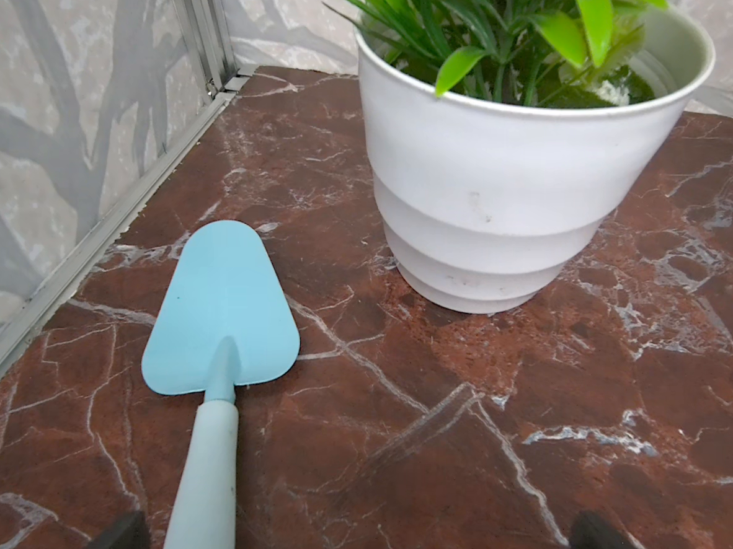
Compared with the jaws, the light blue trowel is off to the left.
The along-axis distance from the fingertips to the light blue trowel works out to 0.111m.
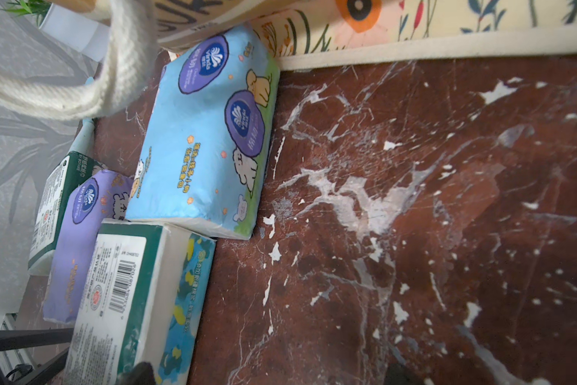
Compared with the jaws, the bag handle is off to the left.
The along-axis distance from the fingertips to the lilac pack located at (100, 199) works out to 0.161m.
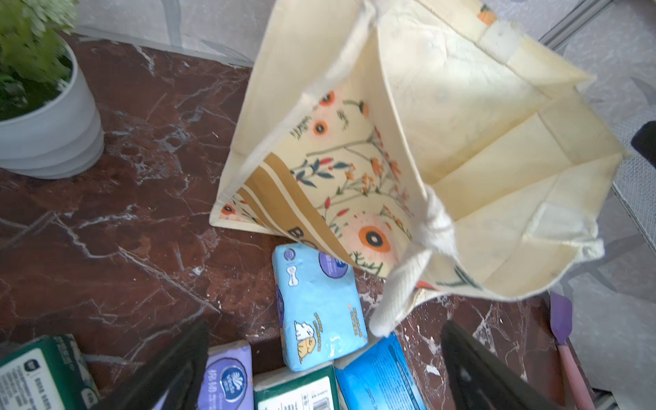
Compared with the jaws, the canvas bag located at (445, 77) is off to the right.
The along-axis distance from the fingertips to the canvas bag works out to 0.250m.
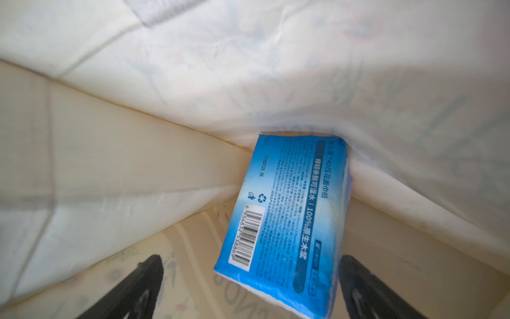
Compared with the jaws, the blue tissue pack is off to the right.
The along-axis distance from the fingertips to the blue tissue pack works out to 0.029m.
